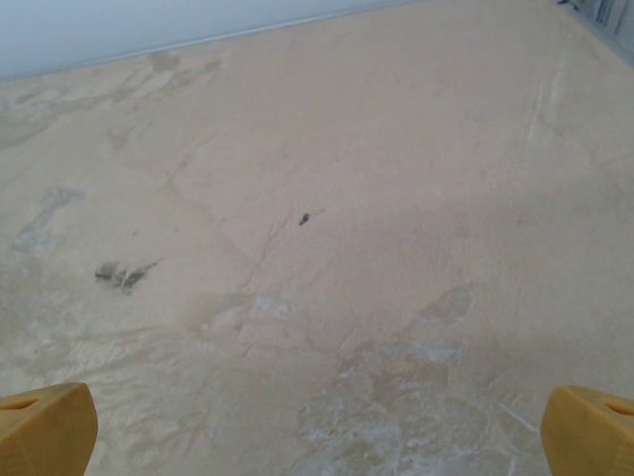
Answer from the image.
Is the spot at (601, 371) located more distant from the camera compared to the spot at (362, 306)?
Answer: no
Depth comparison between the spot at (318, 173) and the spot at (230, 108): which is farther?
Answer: spot at (230, 108)
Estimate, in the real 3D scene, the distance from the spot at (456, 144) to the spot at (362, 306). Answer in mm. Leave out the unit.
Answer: 122
